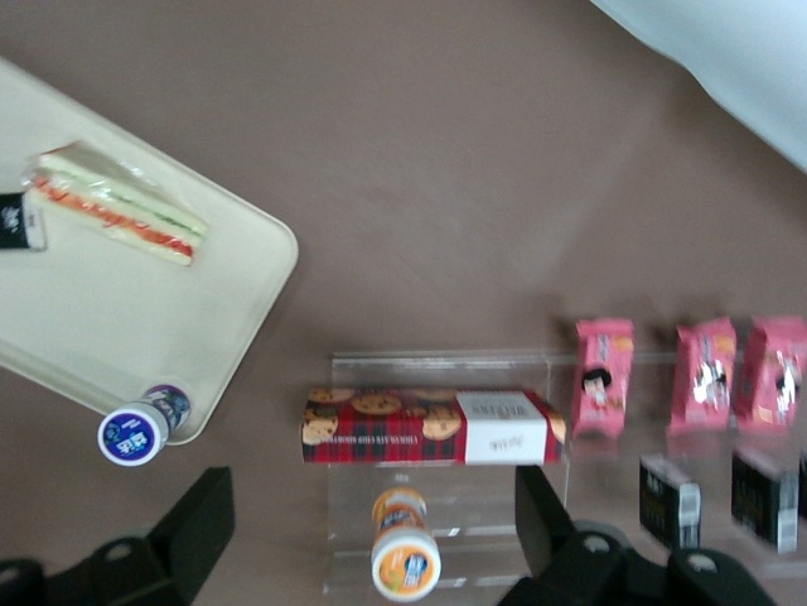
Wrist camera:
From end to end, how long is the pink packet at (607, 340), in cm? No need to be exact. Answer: 11
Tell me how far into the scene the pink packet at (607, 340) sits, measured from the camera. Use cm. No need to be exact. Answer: 48
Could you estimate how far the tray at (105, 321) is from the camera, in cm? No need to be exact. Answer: 50
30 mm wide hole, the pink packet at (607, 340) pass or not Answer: No.
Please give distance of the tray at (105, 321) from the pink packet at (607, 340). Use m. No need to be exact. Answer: 0.51
